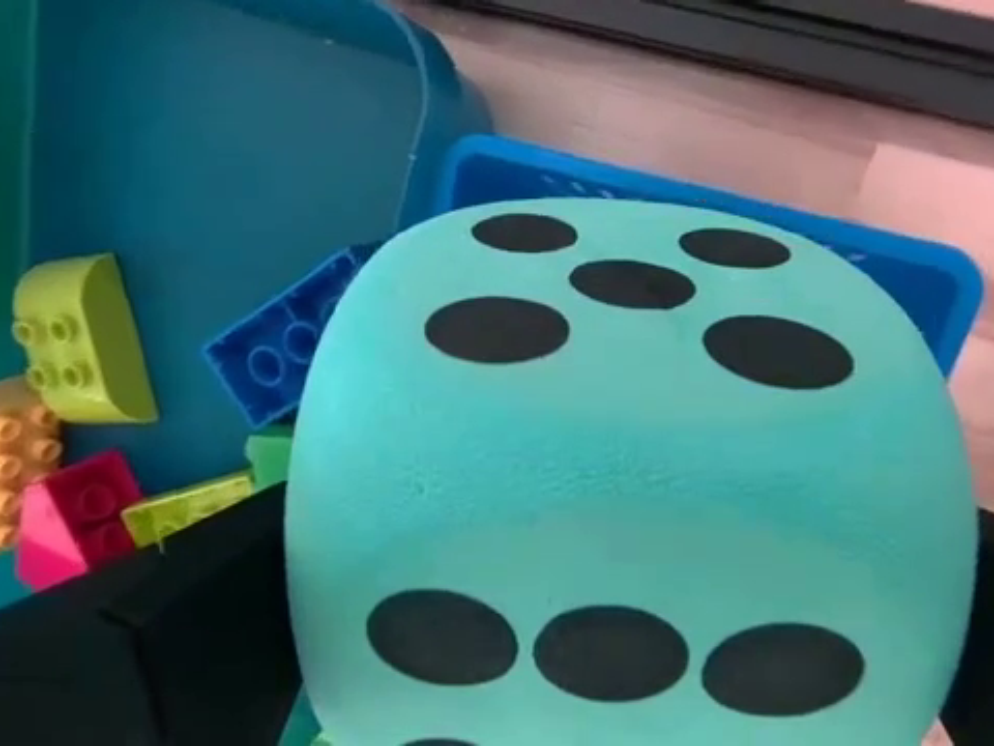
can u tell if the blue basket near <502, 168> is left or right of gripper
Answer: Pretty sure it's left.
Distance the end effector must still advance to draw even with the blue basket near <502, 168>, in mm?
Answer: The blue basket near <502, 168>: 58 mm.
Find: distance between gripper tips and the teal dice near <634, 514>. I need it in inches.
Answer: 1.6 in away.
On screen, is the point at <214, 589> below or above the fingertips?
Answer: The point at <214, 589> appears below the fingertips in the image.
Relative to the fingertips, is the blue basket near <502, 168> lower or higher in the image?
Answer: The blue basket near <502, 168> is higher in the image.
